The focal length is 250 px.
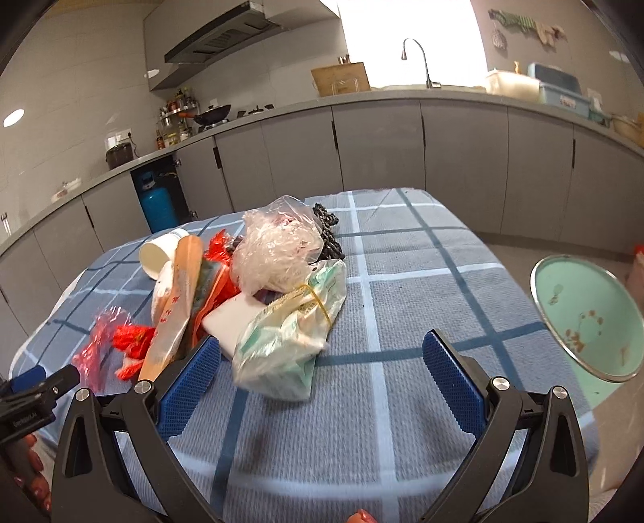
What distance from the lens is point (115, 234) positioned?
118.6 centimetres

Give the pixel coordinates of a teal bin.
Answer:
(584, 318)

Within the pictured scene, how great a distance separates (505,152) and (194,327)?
1276mm

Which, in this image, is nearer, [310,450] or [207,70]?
[310,450]

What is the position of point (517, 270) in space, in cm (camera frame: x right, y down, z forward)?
(94.2, 2.8, 90.6)

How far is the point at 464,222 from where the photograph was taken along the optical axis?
109.4cm

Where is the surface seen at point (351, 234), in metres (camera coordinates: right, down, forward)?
(0.048, -0.043, 0.360)

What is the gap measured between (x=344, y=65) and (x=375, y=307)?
1.611 metres

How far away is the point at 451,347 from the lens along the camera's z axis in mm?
85

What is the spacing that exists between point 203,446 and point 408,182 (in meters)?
1.226

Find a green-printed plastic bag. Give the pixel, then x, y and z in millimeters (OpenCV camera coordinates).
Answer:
(290,338), at (-17, 43, 140)

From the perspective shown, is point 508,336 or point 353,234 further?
point 353,234

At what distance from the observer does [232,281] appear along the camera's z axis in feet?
0.778

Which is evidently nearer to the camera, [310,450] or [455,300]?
[310,450]

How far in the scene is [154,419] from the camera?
0.052 metres

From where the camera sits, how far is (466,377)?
68mm

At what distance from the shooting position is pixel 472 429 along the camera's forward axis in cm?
5.6

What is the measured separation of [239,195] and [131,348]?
1.502 metres

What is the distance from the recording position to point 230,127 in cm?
127.5
